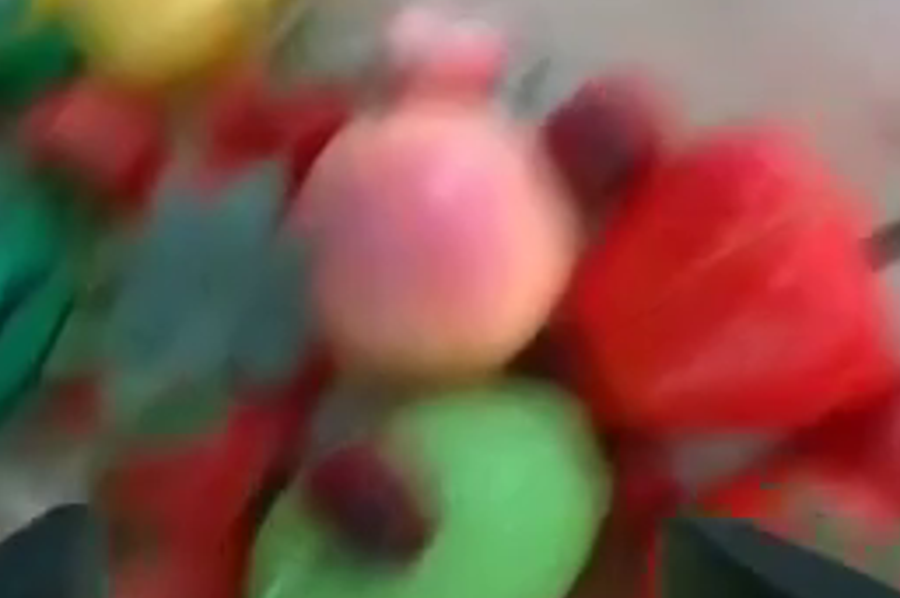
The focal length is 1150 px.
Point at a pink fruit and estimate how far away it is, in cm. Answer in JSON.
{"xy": [439, 225], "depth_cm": 20.9}
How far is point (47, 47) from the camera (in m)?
0.232
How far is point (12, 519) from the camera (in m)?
0.244
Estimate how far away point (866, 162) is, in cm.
25.8
